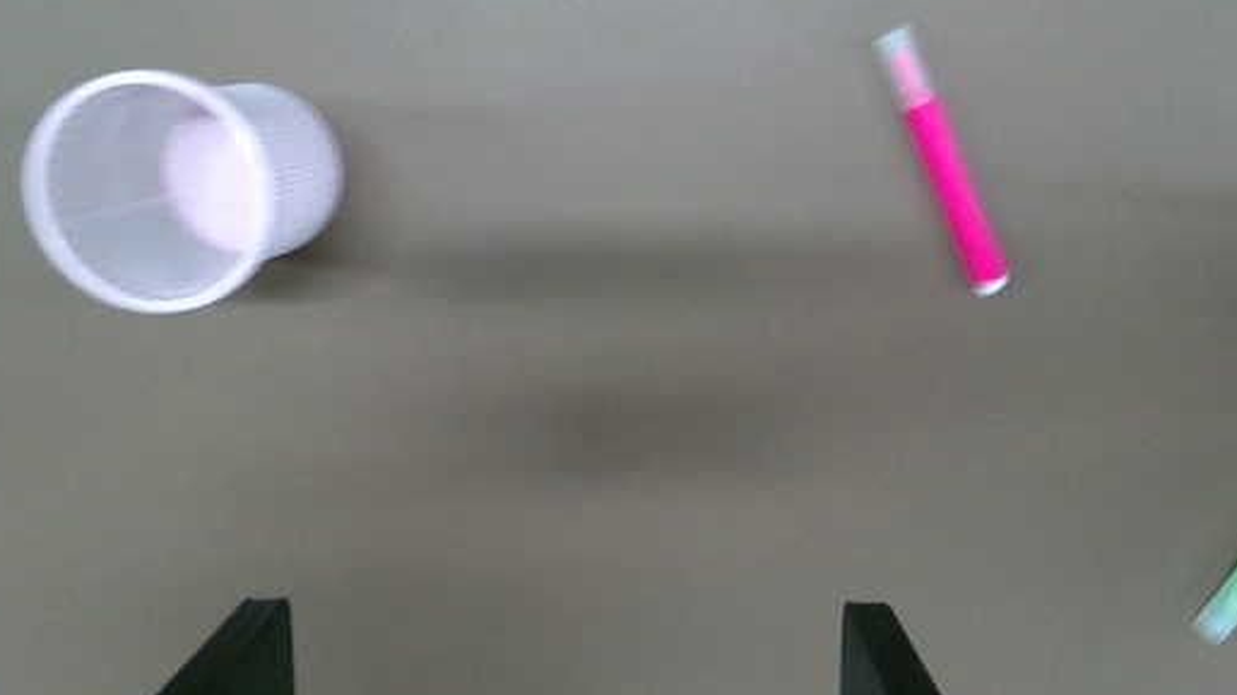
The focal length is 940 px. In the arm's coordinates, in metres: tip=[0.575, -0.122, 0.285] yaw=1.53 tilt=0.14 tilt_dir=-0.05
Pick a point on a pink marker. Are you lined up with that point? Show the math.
Pink marker: at (922, 109)
Going straight down, the gripper lands at: (607, 265)
Gap right in the image ≈ 0.145 m
Gap up in the image ≈ 0.072 m
Image right, in the arm's axes = (cos(yaw), sin(yaw)) = (cos(1.53), sin(1.53)) = (0.041, 0.999)
Image up, in the arm's axes = (-sin(yaw), cos(yaw)) = (-0.999, 0.041)
Move = gap right × image right + gap up × image up = 0.145 × (0.041, 0.999) + 0.072 × (-0.999, 0.041) = (-0.066, 0.148) m
Target = tip + move = (0.575, -0.122) + (-0.066, 0.148) = (0.509, 0.026) m
Length of the move = √((-0.066)² + 0.148²) = 0.162 m
Lined up (within 0.02 m)? 0.162 ≥ 0.02, so no
